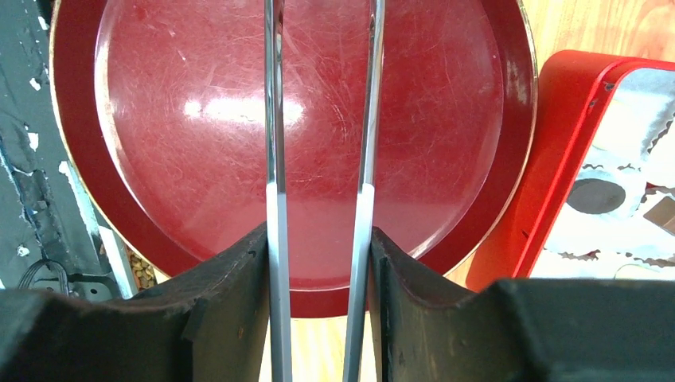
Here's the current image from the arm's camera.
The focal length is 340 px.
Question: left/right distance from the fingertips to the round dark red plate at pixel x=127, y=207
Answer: left 15.2 centimetres

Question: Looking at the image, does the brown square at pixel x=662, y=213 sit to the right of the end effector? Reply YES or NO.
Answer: YES

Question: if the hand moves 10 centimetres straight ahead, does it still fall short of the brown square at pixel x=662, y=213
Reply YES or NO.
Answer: NO

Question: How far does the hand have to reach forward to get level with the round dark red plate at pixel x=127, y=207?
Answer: 7.3 centimetres

